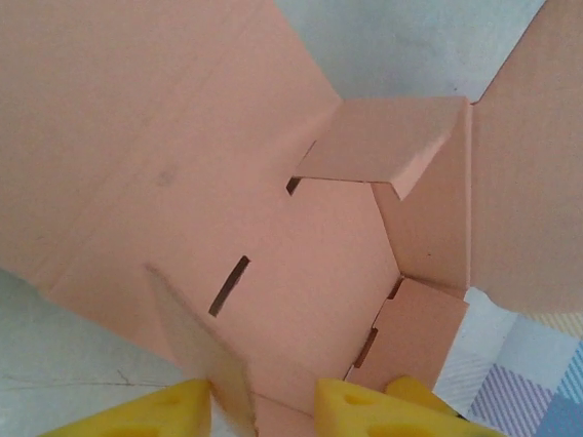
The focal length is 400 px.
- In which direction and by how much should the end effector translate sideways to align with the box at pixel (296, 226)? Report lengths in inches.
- 0.5 inches to the right
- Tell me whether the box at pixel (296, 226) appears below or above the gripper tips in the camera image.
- above
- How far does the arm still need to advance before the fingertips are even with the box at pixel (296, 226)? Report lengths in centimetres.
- 7.5 centimetres
